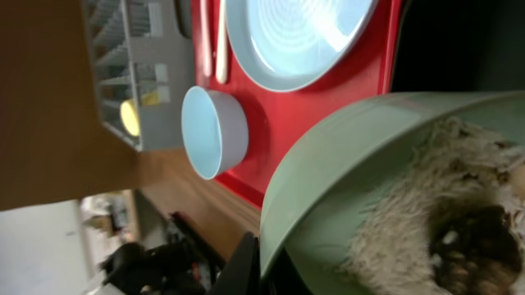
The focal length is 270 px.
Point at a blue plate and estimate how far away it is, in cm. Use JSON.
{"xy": [294, 35], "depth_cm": 24.5}
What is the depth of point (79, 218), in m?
2.185
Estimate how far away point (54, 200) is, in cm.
85.5
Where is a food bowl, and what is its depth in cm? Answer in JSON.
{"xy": [210, 132], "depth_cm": 39.0}
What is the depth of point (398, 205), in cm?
10.4
